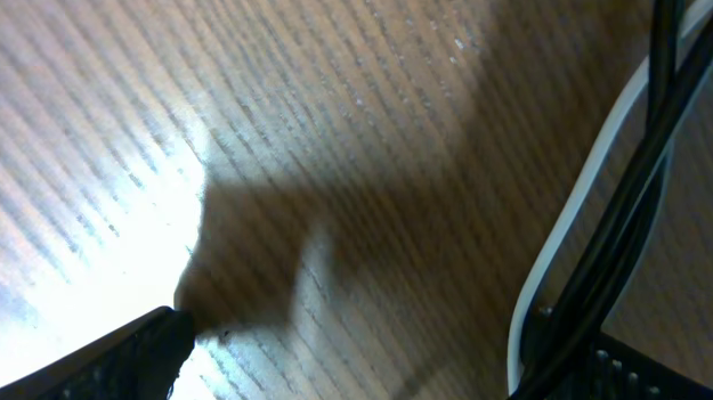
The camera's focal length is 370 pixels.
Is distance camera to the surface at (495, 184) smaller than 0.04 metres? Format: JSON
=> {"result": false}
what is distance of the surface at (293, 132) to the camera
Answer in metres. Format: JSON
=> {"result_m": 0.085}
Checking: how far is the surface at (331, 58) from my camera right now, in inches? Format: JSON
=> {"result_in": 3.2}
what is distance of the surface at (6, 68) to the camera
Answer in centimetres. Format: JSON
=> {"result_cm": 8.3}
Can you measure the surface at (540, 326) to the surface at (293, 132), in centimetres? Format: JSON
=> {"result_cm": 7.9}
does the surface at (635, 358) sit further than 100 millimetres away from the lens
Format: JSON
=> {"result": false}
